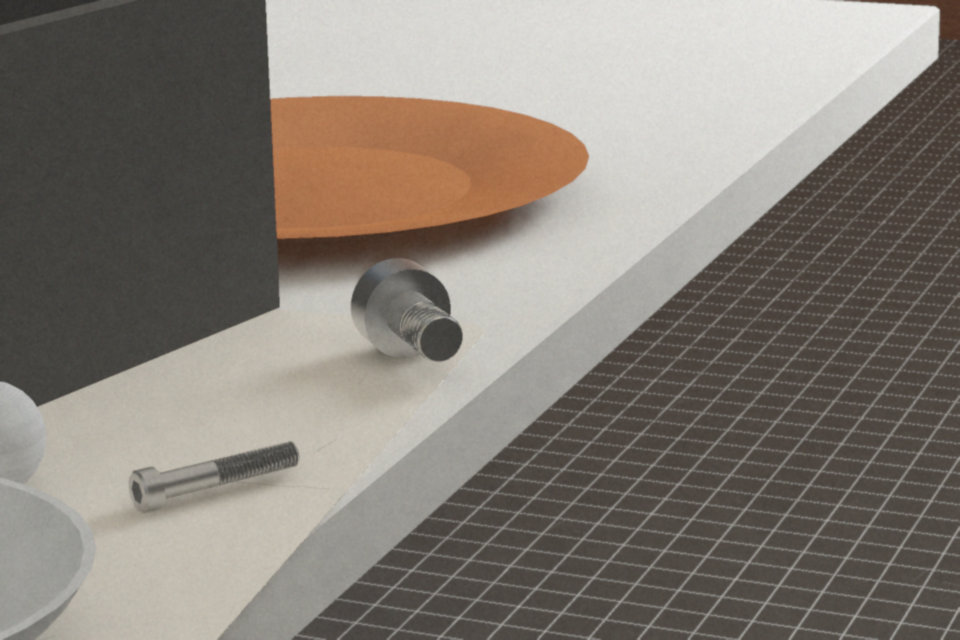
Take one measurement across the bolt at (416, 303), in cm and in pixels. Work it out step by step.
Real size ≈ 3.0 cm
Endpoints: (381, 351), (436, 277)
Size in pixels = √((436 - 381)² + (351 - 277)²) = 92 px
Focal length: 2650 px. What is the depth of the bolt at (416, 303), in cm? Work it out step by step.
Depth = focal length · real size / size in pixels = 2650 · 3.0 / 92 = 86.4 cm
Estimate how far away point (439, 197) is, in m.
1.047
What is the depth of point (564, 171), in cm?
104.1
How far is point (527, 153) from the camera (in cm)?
108.0
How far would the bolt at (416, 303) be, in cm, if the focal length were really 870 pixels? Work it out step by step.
Depth = focal length · real size / size in pixels = 870 · 3.0 / 92 = 28.4 cm
